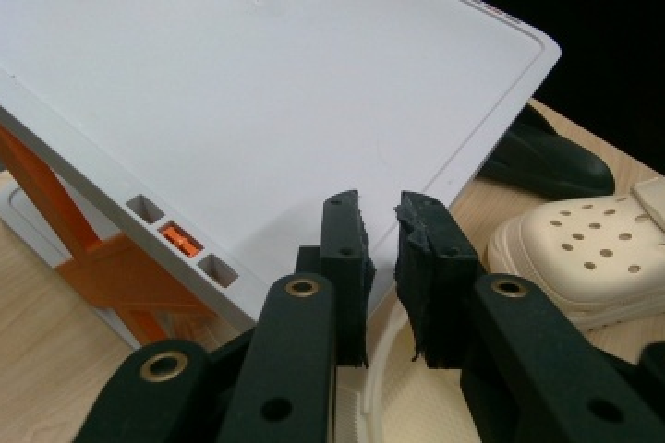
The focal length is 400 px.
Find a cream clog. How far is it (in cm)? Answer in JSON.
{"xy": [623, 255], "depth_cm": 28.5}
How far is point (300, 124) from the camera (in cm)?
13.5
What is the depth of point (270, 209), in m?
0.10
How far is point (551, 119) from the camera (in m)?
0.52
